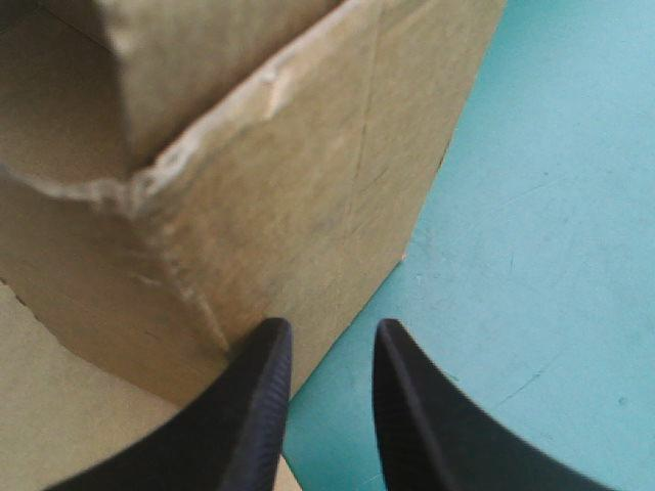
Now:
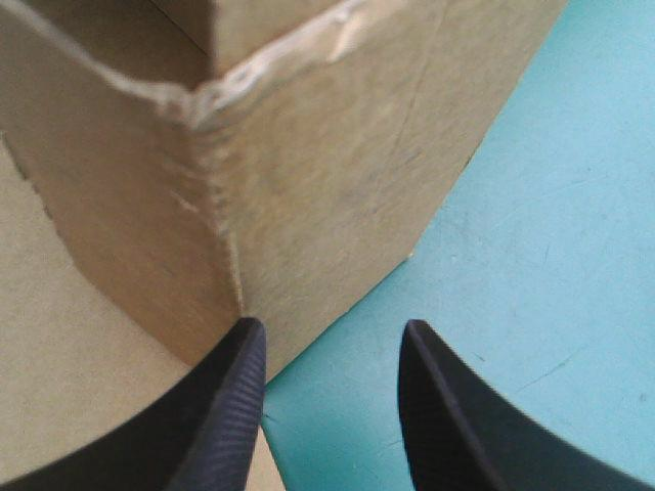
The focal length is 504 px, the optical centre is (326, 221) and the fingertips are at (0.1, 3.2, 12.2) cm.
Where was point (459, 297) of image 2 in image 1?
[427, 316]
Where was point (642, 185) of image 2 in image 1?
[600, 185]
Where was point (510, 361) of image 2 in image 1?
[483, 378]
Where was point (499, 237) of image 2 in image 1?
[463, 251]
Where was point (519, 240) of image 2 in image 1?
[483, 252]
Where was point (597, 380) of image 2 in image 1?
[573, 388]
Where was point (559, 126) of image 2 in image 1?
[512, 133]
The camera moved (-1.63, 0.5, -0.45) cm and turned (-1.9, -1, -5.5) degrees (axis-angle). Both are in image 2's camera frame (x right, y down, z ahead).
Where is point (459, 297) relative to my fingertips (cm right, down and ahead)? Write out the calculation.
In image 1: (427, 316)
Lens distortion: small
With the camera's turn undone = (427, 316) rotated by (1.9, 1, 5.5) degrees = (427, 309)
Disparity in x = 427 - 459 = -32 px
Pixels from centre = 427 - 326 = 101 px
Depth = (focal length * move right - pixels from centre * move ahead) / disparity = (504 * (-1.63) - 101 * (-0.45)) / (-32) = (-821.52 - (-45.45)) / (-32) = -776.07 / (-32) = 24.3 cm
Right of the camera = (x - centre x) * depth / focal length = (459 - 326) * 24.3 / 504 = 6.4 cm
Down from the camera = (y - centre y) * depth / focal length = (297 - 221) * 24.3 / 504 = 3.7 cm
Offset = (right, down, depth) - fingertips = (6.4, 3.7, 24.3) - (0.1, 3.2, 12.2) = (6.3, 0.5, 12.1) cm
Is that point where the fingertips would close? no
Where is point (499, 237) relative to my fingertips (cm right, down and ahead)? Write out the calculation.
In image 1: (463, 251)
Lens distortion: small
With the camera's turn undone = (463, 251) rotated by (1.9, 1, 5.5) degrees = (469, 248)
Disparity in x = 469 - 499 = -30 px
Pixels from centre = 469 - 326 = 143 px
Depth = (focal length * move right - pixels from centre * move ahead) / disparity = (504 * (-1.63) - 143 * (-0.45)) / (-30) = (-821.52 - (-64.35)) / (-30) = -757.17 / (-30) = 25.2 cm
Right of the camera = (x - centre x) * depth / focal length = (499 - 326) * 25.2 / 504 = 8.6 cm
Down from the camera = (y - centre y) * depth / focal length = (237 - 221) * 25.2 / 504 = 0.8 cm
Offset = (right, down, depth) - fingertips = (8.6, 0.8, 25.2) - (0.1, 3.2, 12.2) = (8.5, -2.4, 13.0) cm
Is that point where the fingertips would close? no
